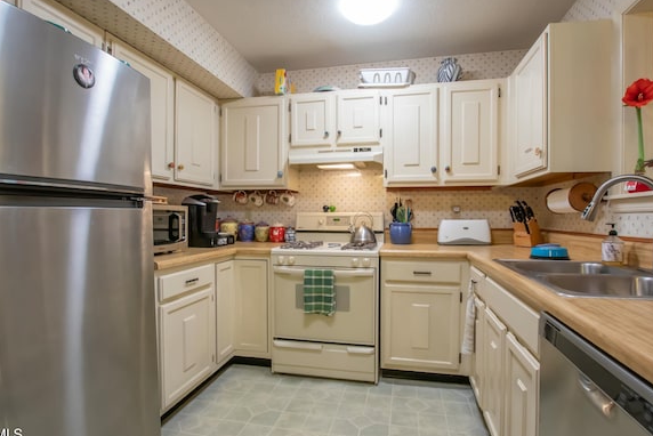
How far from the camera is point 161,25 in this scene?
1.64 m

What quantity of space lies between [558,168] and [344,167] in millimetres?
1448

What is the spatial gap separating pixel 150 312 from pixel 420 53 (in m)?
2.54

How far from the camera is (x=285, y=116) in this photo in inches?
97.2

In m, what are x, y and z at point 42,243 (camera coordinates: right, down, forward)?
(-0.74, 0.07, 0.81)

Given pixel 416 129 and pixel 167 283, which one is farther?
pixel 416 129

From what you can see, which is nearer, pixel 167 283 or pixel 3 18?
pixel 3 18

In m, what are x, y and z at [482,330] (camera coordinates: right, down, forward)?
(0.80, 0.57, 1.59)

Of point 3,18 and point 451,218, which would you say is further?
point 451,218

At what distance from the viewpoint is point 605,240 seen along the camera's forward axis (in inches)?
53.4

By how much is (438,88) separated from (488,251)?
1216 millimetres

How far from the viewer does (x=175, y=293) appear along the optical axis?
5.39 ft

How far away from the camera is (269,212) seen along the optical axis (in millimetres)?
2830

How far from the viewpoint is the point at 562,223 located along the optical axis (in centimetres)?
203

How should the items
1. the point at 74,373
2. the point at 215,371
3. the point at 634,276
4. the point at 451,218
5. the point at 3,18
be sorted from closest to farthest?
1. the point at 3,18
2. the point at 74,373
3. the point at 634,276
4. the point at 215,371
5. the point at 451,218

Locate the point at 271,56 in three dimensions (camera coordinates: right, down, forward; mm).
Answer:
(-455, -1333, 2532)

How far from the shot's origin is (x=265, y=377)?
211cm

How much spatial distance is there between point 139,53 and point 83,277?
4.67ft

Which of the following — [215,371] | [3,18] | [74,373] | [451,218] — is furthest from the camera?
[451,218]

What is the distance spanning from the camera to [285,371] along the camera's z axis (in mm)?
2127

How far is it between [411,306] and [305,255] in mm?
766

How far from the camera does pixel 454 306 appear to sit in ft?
6.38

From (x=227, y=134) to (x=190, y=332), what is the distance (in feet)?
5.14
